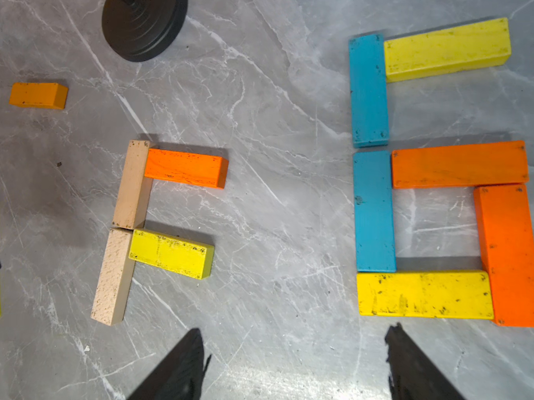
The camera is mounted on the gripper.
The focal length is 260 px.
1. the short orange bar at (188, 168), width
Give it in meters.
Best guess: 0.029 meters.
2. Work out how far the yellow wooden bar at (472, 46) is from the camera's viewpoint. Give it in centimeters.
About 20.6 centimeters from the camera.
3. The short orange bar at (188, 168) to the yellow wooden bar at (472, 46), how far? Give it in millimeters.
Estimated: 268 millimeters.
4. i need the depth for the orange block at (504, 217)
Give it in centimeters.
It's roughly 18.7 centimeters from the lens.
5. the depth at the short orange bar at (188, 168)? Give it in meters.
0.266 meters, roughly.
